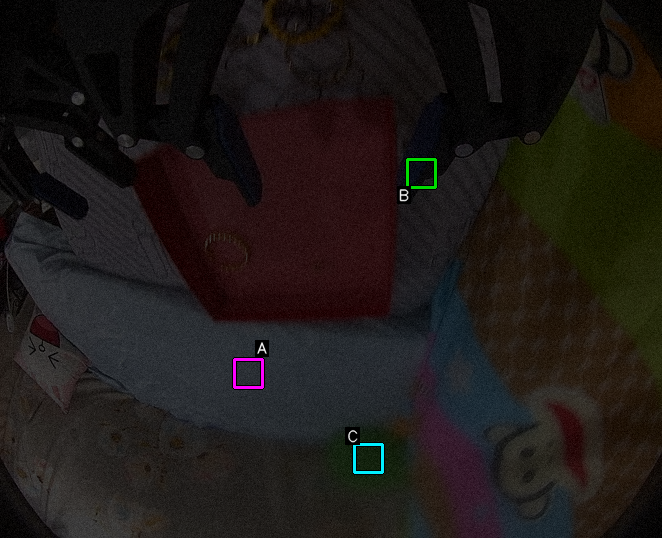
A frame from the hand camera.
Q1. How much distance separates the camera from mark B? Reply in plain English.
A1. The range from the camera to mark B is 0.088 m.

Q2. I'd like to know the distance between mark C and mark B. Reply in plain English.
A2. The 3D distance between mark C and mark B comes to 0.891 m.

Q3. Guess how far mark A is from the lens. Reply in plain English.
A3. From the lens, mark A is about 0.464 m away.

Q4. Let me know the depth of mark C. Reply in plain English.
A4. Mark C is at a depth of 0.670 m.

